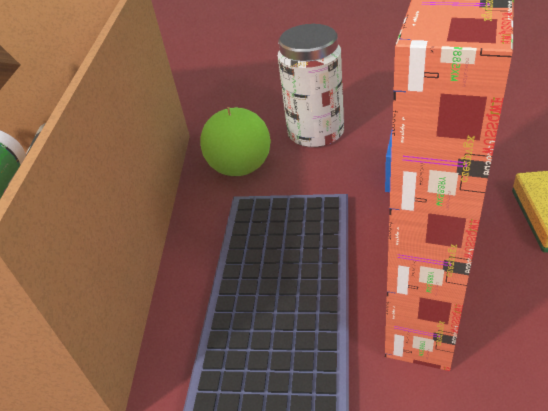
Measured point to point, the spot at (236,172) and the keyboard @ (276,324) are 21 cm apart.
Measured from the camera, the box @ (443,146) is 28 cm away.
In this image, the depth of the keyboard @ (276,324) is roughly 46 cm.
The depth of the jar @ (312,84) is 60 cm.
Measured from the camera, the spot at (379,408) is 41 cm away.
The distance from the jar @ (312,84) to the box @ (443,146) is 34 cm.
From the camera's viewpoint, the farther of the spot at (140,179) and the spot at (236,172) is the spot at (236,172).
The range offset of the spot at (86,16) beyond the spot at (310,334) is 15 cm.
